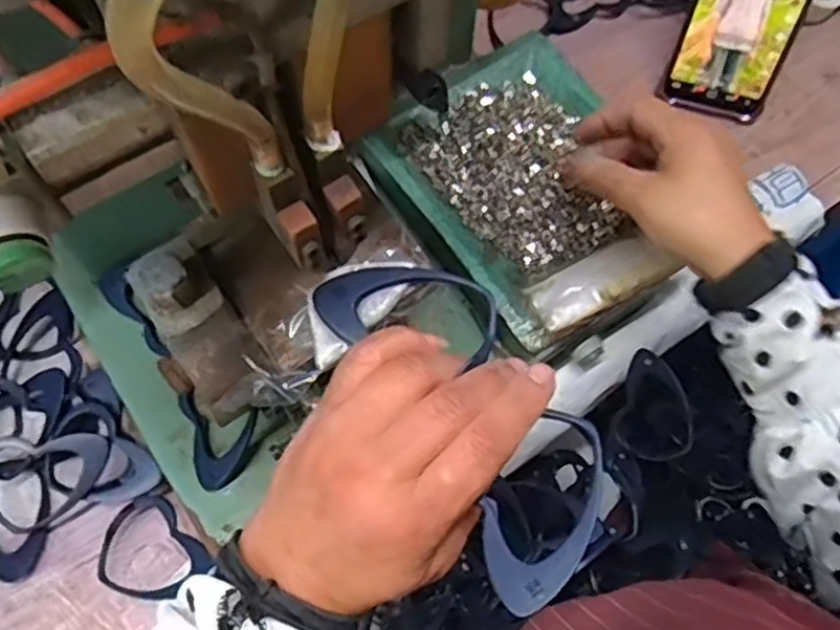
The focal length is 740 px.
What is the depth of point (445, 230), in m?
0.46
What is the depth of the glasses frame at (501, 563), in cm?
28.2
